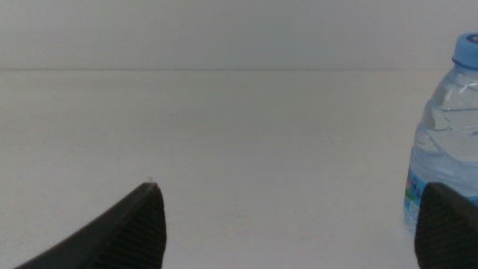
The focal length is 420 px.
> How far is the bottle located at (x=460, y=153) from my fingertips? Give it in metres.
My estimate: 0.19m.
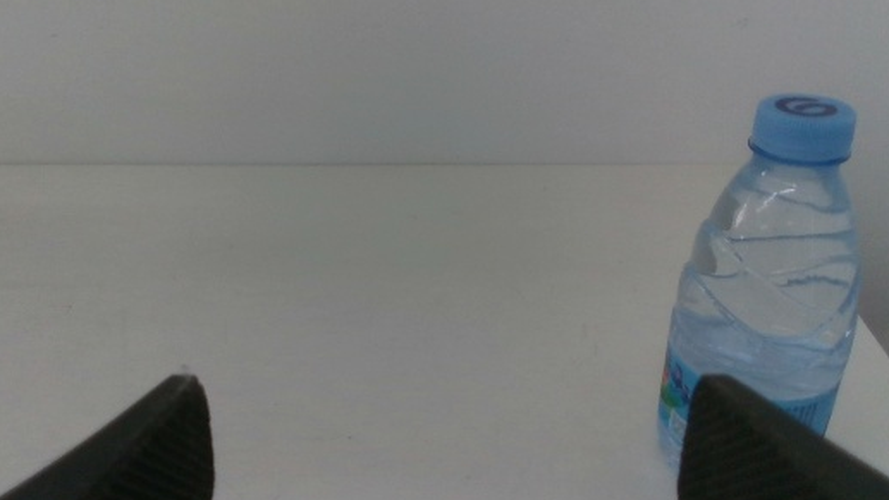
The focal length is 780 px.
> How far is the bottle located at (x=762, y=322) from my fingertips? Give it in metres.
My estimate: 0.19m.
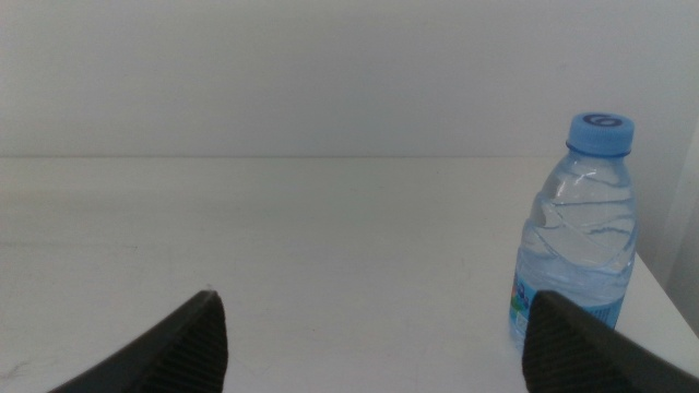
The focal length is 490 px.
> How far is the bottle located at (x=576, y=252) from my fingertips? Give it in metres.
My estimate: 0.19m.
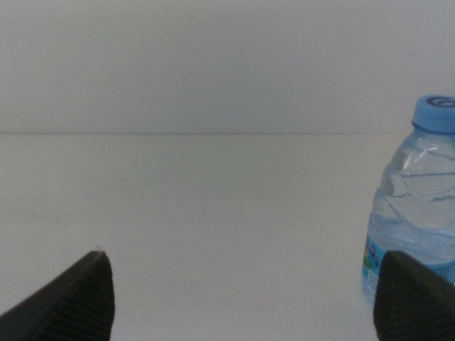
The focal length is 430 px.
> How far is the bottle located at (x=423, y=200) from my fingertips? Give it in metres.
My estimate: 0.19m.
